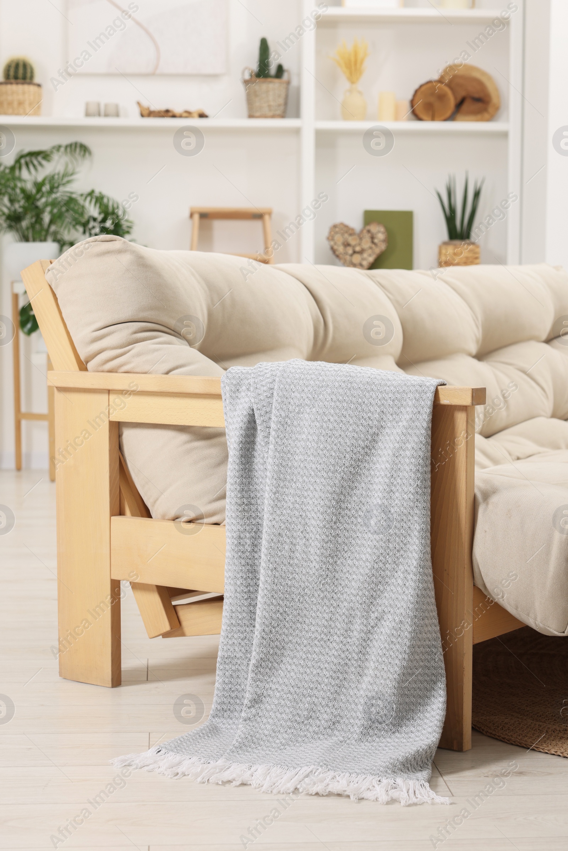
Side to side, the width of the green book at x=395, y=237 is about sixteen centimetres.
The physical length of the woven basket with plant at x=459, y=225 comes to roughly twenty-nine centimetres.
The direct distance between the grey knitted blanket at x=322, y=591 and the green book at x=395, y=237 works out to two hundred fourteen centimetres.
